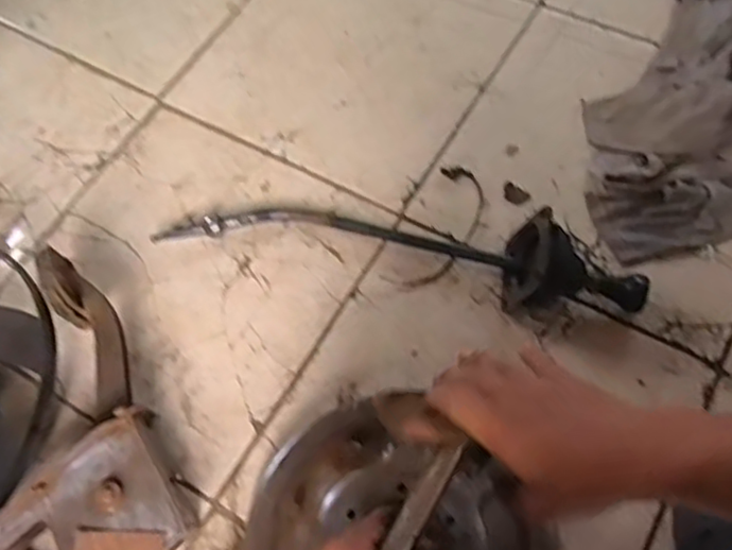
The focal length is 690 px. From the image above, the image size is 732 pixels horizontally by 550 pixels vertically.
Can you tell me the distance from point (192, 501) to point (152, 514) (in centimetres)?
6.4

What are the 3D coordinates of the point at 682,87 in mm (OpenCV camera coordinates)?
(392, -232, 849)

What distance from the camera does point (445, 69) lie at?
3.065 ft

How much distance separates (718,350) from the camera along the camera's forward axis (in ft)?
2.461

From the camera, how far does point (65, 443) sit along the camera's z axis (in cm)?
76.8

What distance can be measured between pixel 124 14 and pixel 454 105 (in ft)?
1.675

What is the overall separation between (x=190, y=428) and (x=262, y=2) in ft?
2.026

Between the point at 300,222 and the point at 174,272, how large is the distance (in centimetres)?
16.7

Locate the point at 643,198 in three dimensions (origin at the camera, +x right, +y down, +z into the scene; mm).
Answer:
(330, -91, 815)

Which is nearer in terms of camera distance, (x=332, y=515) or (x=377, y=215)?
(x=332, y=515)

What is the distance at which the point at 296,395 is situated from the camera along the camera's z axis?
777mm

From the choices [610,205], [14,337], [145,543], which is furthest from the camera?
[610,205]

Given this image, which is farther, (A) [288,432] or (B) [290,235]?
(B) [290,235]

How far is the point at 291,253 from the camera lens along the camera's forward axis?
851 millimetres

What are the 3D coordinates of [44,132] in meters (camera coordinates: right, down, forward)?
(-0.442, -0.196, 0.943)

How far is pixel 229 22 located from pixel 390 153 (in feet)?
1.076

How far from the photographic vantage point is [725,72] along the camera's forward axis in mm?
856

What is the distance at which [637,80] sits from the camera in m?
0.887

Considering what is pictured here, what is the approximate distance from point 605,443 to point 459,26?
0.729 meters

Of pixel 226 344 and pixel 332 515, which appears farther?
pixel 226 344

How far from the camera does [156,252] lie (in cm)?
86.0

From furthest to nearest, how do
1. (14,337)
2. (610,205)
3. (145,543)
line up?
(610,205) > (14,337) > (145,543)

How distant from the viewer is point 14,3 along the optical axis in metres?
1.030
